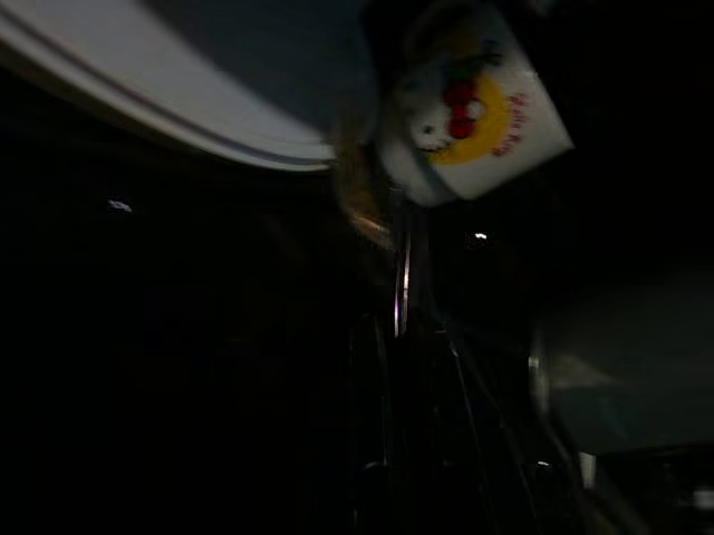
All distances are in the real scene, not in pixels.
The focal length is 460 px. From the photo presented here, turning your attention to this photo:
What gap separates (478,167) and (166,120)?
163 millimetres

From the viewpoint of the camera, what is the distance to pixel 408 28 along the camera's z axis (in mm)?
258

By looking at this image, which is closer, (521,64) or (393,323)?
(393,323)

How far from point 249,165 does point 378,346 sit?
9.9 centimetres

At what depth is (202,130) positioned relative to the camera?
0.136 meters

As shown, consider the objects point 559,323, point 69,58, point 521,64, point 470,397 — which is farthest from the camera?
point 559,323

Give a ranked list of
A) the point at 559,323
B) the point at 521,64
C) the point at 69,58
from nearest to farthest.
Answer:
the point at 69,58, the point at 521,64, the point at 559,323

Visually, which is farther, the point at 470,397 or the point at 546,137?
the point at 546,137

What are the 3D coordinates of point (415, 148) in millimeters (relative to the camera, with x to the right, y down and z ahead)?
(29, -63, 245)

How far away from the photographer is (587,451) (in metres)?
0.307

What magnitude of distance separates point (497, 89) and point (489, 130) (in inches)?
0.78

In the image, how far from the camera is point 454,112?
0.231 m

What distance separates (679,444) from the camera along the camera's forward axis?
11.61 inches

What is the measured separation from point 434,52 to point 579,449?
0.271 metres

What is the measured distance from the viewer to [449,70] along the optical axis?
0.765 ft

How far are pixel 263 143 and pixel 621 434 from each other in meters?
0.295

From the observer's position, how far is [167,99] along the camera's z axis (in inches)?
5.02

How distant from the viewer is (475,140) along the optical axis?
232 mm

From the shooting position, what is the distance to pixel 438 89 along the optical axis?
23.5 cm

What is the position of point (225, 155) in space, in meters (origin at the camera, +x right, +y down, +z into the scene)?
(-0.043, -0.035, 0.145)

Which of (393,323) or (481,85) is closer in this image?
(393,323)

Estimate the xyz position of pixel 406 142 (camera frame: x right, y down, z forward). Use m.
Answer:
(0.025, -0.067, 0.247)

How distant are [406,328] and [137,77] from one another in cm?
9.8
